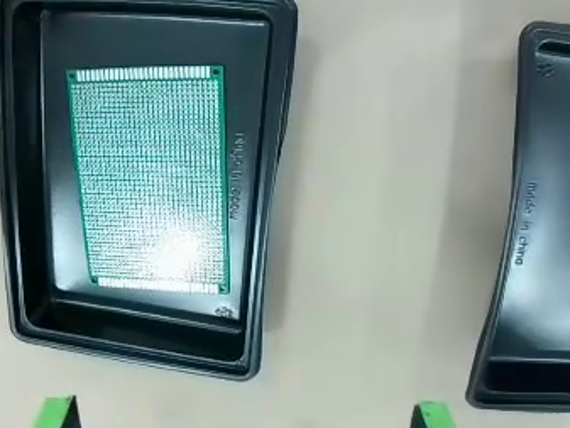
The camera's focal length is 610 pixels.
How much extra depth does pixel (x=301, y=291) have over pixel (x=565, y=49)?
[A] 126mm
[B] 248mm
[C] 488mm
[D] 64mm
[D]
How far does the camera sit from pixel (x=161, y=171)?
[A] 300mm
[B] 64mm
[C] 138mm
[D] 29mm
[A]
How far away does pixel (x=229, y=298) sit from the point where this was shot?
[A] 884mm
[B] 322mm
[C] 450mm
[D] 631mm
[B]
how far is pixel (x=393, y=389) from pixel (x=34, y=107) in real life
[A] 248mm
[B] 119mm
[A]
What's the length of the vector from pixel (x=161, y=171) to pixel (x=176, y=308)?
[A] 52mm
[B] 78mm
[B]
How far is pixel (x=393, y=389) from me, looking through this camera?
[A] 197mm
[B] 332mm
[B]
